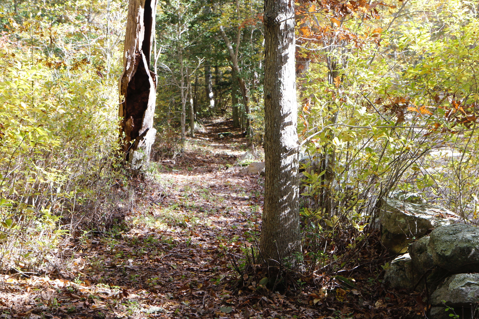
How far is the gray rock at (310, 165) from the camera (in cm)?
469.9
